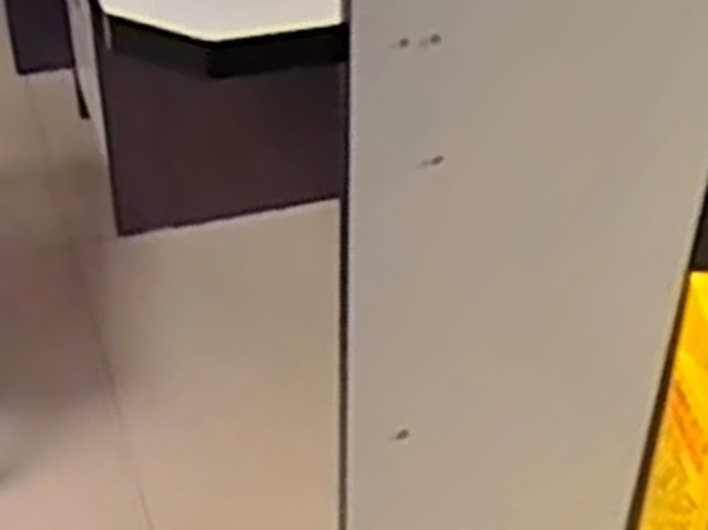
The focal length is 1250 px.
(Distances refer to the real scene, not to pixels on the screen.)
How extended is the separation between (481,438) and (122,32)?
42.1 cm

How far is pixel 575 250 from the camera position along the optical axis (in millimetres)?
887

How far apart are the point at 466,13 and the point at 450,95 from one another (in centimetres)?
5.4

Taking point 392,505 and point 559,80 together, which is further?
point 392,505

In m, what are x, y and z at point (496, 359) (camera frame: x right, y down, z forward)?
(0.104, 0.069, 0.915)

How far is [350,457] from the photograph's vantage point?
0.92 m

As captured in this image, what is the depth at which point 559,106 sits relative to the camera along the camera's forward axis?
79.2cm

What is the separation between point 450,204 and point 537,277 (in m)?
0.12

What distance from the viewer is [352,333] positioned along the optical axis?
83.7cm

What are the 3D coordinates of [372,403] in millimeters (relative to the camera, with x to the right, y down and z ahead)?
(13, 99, 893)

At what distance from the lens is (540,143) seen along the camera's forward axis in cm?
80.8

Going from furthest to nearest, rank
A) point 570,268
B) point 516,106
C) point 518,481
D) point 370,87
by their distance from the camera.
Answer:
point 518,481
point 570,268
point 516,106
point 370,87

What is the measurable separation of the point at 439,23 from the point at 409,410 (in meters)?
0.32

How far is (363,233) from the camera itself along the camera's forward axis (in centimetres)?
78.0

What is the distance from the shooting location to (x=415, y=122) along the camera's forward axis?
29.20 inches

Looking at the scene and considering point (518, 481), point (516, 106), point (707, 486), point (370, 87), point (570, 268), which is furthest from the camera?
point (518, 481)

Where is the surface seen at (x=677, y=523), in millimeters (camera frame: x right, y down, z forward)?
(90, 72, 345)

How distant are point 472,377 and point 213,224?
87.7 cm

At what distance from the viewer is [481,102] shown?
0.76 metres

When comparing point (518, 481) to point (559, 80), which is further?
point (518, 481)

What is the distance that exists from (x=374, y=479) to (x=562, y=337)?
0.18m

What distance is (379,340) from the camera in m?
0.86

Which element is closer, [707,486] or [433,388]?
[707,486]
